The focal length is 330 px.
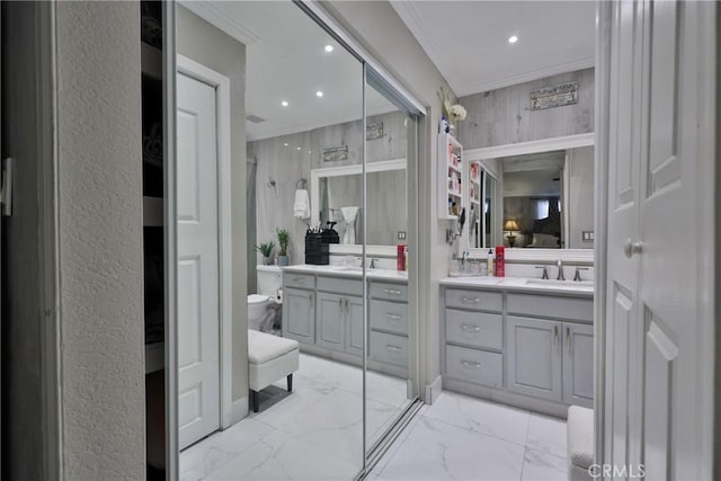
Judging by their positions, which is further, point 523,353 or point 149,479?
point 523,353

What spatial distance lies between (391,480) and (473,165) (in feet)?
8.71

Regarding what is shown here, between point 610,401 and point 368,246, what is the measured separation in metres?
1.53

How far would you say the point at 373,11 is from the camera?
1.73m

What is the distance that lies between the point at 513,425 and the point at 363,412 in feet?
3.69

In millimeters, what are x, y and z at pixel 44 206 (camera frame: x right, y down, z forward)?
(-517, -55, 532)

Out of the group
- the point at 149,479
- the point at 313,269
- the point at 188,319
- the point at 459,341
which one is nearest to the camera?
the point at 149,479

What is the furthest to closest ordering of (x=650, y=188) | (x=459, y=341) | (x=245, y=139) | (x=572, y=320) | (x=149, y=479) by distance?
1. (x=459, y=341)
2. (x=572, y=320)
3. (x=245, y=139)
4. (x=149, y=479)
5. (x=650, y=188)

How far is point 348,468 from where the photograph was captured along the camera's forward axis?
1.74 metres

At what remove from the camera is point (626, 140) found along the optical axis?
762mm

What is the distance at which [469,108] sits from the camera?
123 inches

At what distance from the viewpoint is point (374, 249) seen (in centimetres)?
240

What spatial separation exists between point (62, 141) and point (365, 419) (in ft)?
6.37

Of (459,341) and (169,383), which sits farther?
(459,341)

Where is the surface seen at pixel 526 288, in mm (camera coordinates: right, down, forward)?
(1213, 354, 2375)

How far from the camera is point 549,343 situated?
91.7 inches

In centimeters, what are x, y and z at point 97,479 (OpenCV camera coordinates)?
(-47, 43, 59)

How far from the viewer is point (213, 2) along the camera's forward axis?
1.04 metres

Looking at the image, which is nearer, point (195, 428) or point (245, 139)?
point (195, 428)

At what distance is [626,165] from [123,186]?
1.10m

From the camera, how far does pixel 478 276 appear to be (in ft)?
9.74

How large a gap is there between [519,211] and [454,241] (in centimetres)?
63

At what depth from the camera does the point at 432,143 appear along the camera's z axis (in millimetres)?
2541
